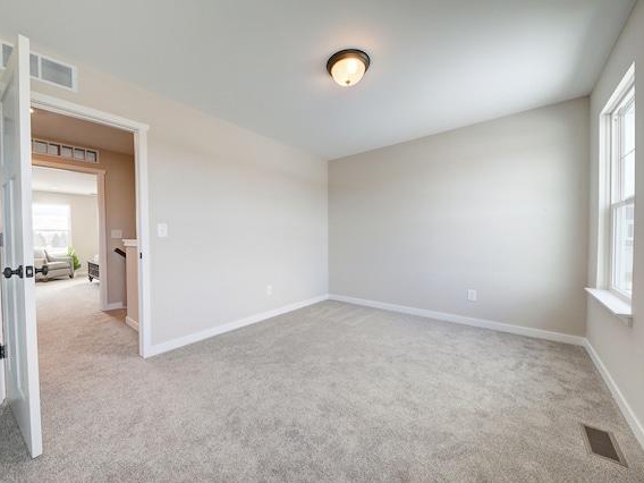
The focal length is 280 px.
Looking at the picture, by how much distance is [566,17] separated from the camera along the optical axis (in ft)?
5.54

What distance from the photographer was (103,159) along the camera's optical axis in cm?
395

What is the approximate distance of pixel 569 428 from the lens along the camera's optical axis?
1.61m

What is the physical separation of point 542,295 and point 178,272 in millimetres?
3666

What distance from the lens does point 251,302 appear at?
3.36 metres

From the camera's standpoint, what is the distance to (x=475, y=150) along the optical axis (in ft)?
10.7

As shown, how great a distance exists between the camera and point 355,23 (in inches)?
66.2

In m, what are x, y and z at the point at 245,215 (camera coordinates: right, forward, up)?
(-0.93, 3.27, 0.31)

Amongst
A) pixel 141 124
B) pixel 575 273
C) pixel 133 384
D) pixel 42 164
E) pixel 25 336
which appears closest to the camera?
pixel 25 336

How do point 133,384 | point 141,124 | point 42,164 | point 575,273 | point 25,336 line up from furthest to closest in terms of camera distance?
point 42,164
point 575,273
point 141,124
point 133,384
point 25,336

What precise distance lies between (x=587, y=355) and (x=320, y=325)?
8.10 feet

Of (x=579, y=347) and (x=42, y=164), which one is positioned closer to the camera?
(x=579, y=347)

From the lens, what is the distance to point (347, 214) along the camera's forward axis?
173 inches

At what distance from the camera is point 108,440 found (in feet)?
4.66

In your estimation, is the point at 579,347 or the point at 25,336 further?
the point at 579,347

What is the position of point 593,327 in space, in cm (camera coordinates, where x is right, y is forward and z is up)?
(233, 249, -74)

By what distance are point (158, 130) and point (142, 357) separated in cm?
204

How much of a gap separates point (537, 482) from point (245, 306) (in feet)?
9.12

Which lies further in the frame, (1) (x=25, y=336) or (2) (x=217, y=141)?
(2) (x=217, y=141)

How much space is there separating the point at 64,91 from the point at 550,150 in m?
4.25

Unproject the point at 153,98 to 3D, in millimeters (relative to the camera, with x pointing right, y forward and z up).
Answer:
(-1534, 2439, 1301)

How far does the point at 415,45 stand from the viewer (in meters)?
1.89

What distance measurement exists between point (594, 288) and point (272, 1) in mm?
3270
